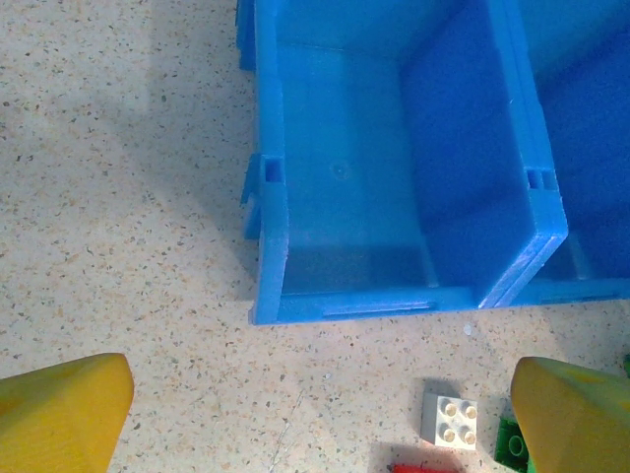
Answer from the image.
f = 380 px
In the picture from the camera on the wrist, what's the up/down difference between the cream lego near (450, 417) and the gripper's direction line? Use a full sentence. The tool-frame vertical offset from the gripper line to the cream lego near (450, 417) comes out to 0.154 meters down.
